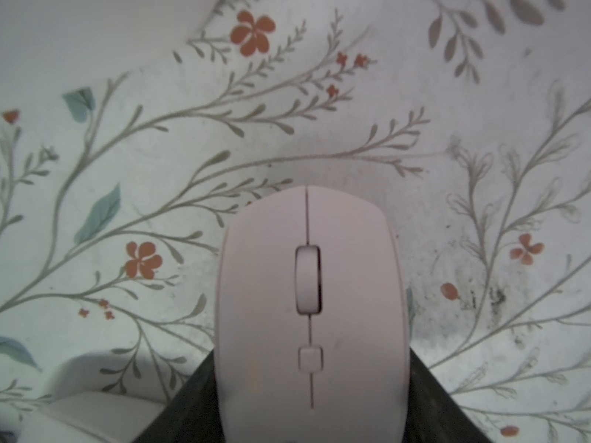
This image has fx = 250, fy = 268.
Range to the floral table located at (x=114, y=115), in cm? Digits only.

9.6

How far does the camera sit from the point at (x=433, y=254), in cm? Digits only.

9.6

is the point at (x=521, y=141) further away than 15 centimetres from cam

no

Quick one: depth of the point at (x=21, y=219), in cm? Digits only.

10.7

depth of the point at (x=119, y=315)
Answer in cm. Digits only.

11.2

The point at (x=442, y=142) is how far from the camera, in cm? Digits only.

8.8

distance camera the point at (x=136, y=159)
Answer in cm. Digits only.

9.9

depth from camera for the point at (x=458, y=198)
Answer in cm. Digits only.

9.1

